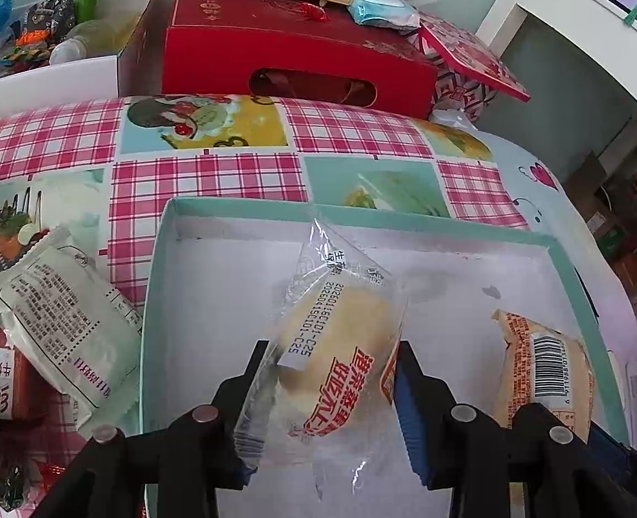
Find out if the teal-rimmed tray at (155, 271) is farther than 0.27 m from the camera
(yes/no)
No.

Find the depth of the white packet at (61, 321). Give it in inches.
Around 4.2 in.

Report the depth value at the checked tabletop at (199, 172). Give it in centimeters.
Around 19.7 cm.

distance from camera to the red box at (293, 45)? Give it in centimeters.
Around 30.1 cm.

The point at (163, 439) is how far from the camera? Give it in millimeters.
Around 74 mm.

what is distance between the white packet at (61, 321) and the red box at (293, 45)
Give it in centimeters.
Around 32.3 cm.

